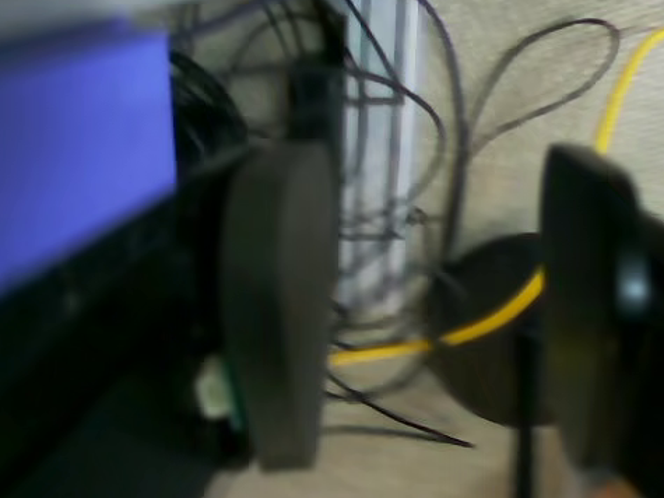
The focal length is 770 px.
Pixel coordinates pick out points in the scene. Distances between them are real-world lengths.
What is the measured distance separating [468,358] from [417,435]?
0.142m

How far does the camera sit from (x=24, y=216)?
0.530 feet

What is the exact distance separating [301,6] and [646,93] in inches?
12.19

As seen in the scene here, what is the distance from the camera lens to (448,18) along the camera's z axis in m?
0.669

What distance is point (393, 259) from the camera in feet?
2.453

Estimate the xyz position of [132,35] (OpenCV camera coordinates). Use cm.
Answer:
(-4.6, -5.0, 18.7)

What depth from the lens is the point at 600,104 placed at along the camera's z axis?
2.180 ft

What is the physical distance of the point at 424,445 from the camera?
878 mm

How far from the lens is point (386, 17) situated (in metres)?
0.650

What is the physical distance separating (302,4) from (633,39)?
28.6 cm

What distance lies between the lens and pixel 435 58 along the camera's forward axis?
2.230ft

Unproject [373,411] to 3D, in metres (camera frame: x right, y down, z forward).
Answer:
(0.050, 0.183, 0.863)

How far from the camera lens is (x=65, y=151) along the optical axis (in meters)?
0.169

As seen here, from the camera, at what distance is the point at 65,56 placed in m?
0.168

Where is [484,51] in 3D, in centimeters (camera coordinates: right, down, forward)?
(13.8, -17.7, 67.2)
